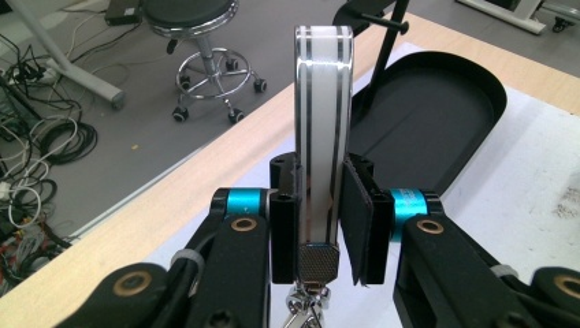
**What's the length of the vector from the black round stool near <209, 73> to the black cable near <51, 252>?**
About 827 millimeters.

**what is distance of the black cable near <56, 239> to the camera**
About 959 millimeters.

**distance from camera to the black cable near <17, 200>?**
About 1058 millimeters.

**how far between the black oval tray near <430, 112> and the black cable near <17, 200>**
About 1357 millimeters.

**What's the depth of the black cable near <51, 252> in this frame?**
About 938 millimeters.

